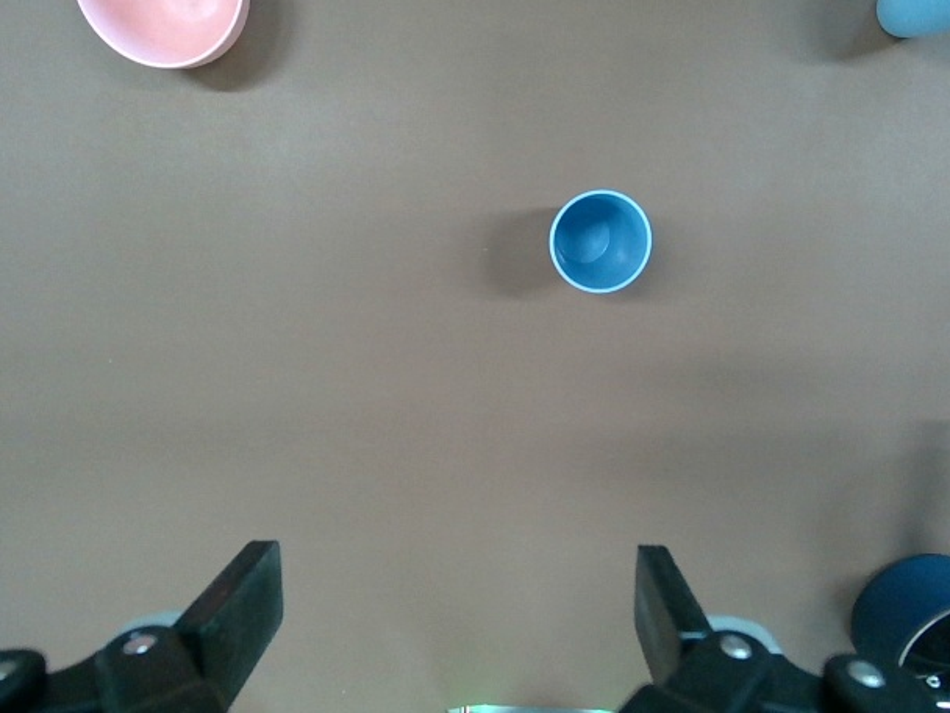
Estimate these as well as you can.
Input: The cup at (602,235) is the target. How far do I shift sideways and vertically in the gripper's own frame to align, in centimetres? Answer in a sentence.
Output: The sideways and vertical offset from the gripper's axis to the cup at (602,235) is 10.5cm right and 11.0cm up.
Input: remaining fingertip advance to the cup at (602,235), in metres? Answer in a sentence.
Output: Projected onto the approach axis, the distance from the fingertips to the cup at (602,235) comes to 0.409m.
